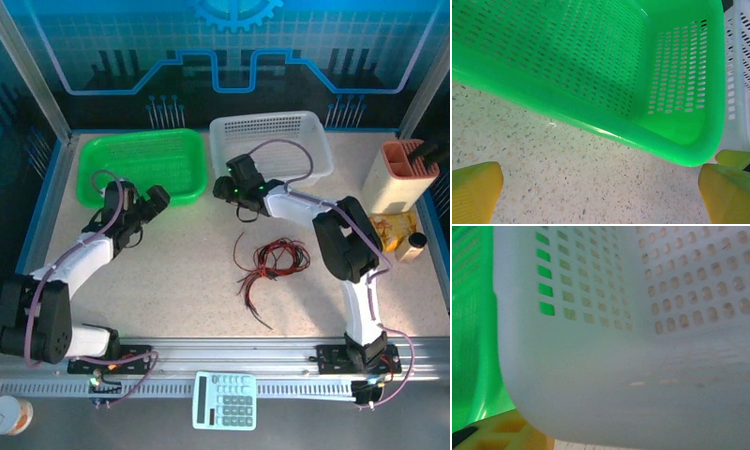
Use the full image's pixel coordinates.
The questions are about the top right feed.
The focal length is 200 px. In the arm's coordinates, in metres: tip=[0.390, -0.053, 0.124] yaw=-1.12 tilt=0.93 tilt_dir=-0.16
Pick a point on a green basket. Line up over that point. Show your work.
Green basket: at (566, 108)
Going straight down, the gripper lands at: (526, 162)
Error right in the picture ≈ -0.010 m, ignoring height (the point only appears right of the landing spot because of the viewpoint)
Error up in the picture ≈ 0.033 m
Picture right, in the arm's axes = (cos(yaw), sin(yaw)) = (cos(-1.12), sin(-1.12)) = (0.436, -0.900)
Picture up, in the arm's axes = (-sin(yaw), cos(yaw)) = (0.900, 0.436)
Move = error right * picture right + error up * picture up = -0.010 * (0.436, -0.900) + 0.033 * (0.900, 0.436) = (0.025, 0.023) m
Target = tip + move = (0.390, -0.053) + (0.025, 0.023) = (0.415, -0.030) m
Length of the move = sqrt(0.025^2 + 0.023^2) = 0.034 m
Lined up to begin with (within 0.02 m)? 0.034 >= 0.02, so no
